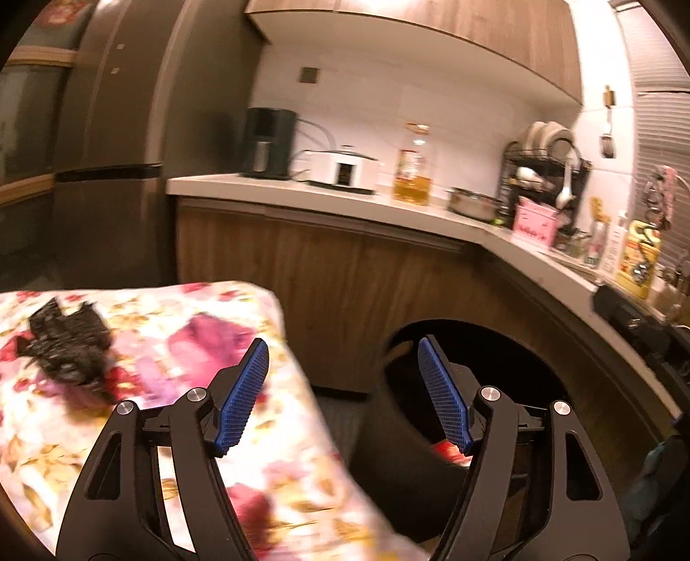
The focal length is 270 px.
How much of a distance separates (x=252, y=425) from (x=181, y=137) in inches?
34.98

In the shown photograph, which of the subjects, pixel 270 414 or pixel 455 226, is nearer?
pixel 270 414

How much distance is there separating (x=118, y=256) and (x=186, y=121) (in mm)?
510

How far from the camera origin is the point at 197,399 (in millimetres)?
68

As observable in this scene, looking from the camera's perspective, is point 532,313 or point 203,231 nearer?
point 532,313

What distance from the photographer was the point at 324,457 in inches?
7.96

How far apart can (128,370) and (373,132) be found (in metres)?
1.283

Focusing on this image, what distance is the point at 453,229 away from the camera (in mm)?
719

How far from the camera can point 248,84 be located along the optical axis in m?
0.979

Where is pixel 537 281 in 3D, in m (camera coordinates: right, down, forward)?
(0.387, 0.004, 0.438)

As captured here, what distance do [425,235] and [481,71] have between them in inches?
38.25

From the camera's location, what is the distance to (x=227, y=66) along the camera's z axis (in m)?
0.740

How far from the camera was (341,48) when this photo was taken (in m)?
0.959

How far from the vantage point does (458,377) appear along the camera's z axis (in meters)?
0.084

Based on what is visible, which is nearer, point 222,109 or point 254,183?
point 254,183

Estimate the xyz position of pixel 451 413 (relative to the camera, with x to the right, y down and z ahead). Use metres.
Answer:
(0.034, 0.043, 0.074)

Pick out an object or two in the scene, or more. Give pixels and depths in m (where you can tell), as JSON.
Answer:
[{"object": "bin", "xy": [391, 434], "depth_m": 0.176}, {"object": "crumpled black plastic bag", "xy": [69, 344]}, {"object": "bench", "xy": [141, 312], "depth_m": 0.332}]

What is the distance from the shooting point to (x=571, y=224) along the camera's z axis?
2.763 ft
